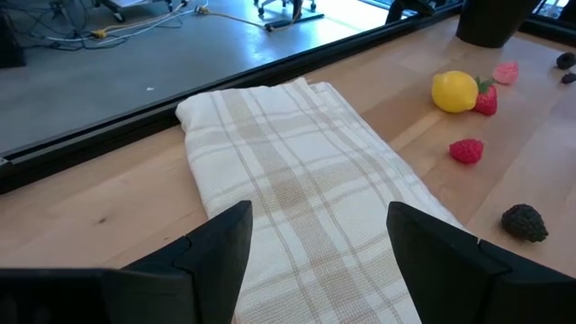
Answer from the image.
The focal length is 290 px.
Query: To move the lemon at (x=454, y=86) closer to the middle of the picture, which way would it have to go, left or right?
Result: Left
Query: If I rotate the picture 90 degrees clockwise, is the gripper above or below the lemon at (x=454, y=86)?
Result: Above
